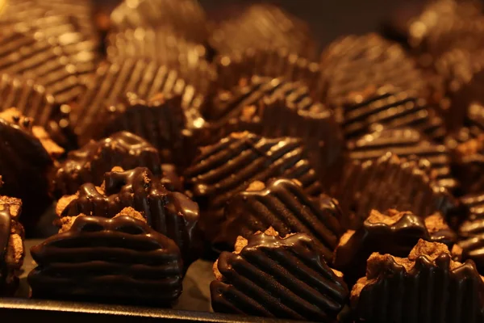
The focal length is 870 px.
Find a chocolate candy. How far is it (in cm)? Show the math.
Location: (107, 263)
Endpoints: (35, 260), (181, 263)
Size in pixels = sqrt((181 - 35)^2 + (263 - 260)^2) = 146 px
Actual size: about 4.0 cm
Distance from the camera = focal length * actual size / size in pixels = 870 * 4.0 / 146 = 23.8 cm
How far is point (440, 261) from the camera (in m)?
0.242
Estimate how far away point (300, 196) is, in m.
0.268
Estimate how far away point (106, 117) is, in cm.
30.0
